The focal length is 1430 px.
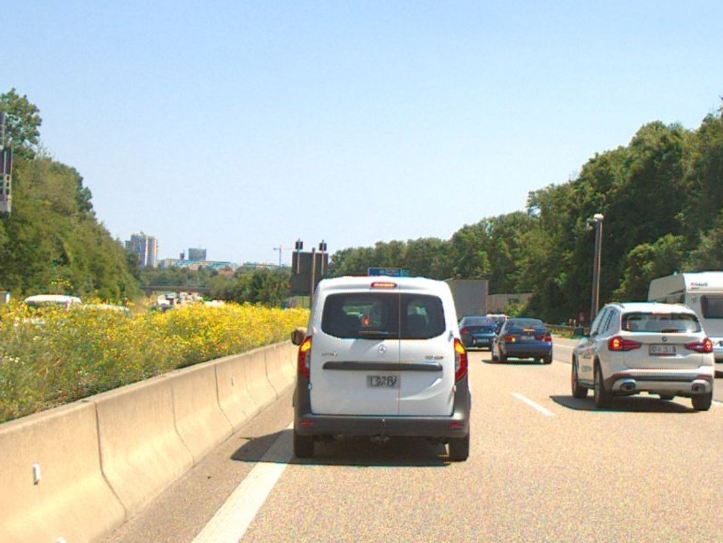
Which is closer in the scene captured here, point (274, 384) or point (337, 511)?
point (337, 511)

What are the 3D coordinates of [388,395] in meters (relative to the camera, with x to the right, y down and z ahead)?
(0.26, 1.13, 13.56)

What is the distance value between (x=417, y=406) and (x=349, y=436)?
70 cm

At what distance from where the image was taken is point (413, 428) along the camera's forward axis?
13439mm

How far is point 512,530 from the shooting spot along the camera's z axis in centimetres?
1010

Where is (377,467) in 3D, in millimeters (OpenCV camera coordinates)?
(157, 1811, 13831)

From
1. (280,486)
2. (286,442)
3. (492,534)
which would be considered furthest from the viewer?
(286,442)

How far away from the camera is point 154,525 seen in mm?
9932

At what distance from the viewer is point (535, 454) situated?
49.9 ft

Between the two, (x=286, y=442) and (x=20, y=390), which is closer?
(x=20, y=390)

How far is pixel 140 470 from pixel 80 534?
263 centimetres

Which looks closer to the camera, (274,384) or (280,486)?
(280,486)

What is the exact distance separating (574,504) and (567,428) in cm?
774

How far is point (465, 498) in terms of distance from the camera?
1169cm

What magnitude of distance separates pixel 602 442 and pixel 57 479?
951 centimetres

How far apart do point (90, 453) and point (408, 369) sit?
4539 millimetres

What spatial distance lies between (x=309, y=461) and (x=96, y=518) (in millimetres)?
5137

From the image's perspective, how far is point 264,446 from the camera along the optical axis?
15774 millimetres

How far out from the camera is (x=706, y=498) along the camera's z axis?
11.7 m

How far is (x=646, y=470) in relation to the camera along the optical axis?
13.7 m

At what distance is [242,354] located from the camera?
20.9 meters

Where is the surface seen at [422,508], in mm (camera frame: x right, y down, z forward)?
(475, 1743, 11025)

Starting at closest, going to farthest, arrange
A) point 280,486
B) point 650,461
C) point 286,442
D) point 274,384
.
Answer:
point 280,486
point 650,461
point 286,442
point 274,384
